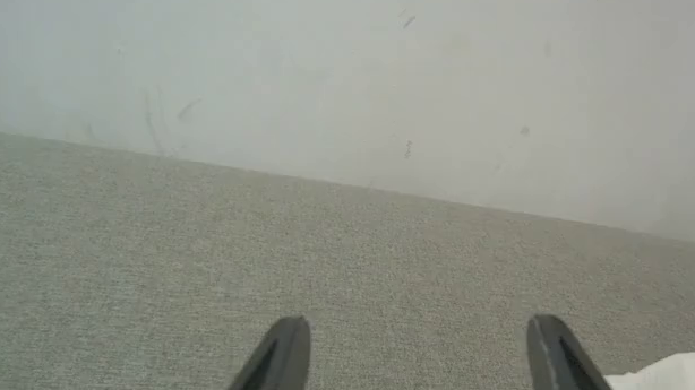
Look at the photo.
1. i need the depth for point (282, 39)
It's 567 mm away.
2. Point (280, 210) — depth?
It's roughly 402 mm from the lens.
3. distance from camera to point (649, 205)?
It's 668 mm away.
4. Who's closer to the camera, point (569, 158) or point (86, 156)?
Point (86, 156) is in front.
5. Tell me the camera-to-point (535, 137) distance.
Its depth is about 621 mm.
